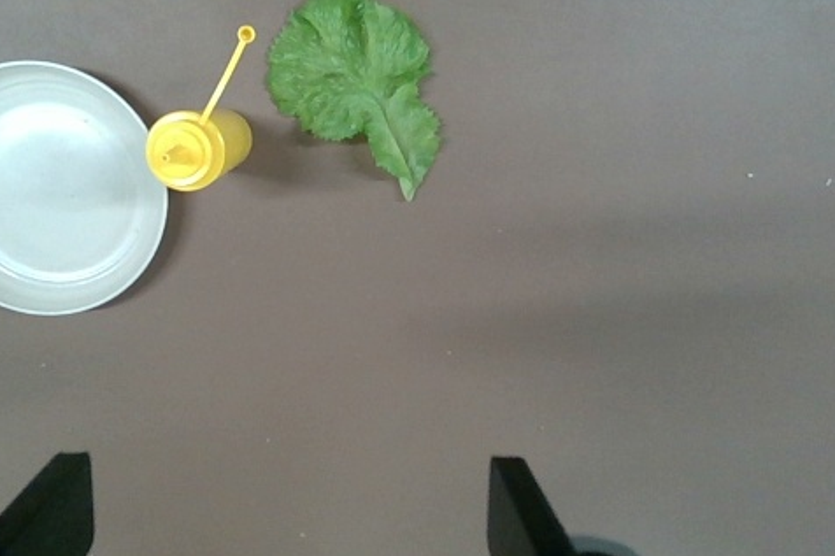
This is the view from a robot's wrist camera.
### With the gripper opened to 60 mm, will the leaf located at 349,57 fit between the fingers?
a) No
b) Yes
a)

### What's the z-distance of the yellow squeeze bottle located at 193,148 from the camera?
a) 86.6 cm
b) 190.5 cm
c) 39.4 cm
c)

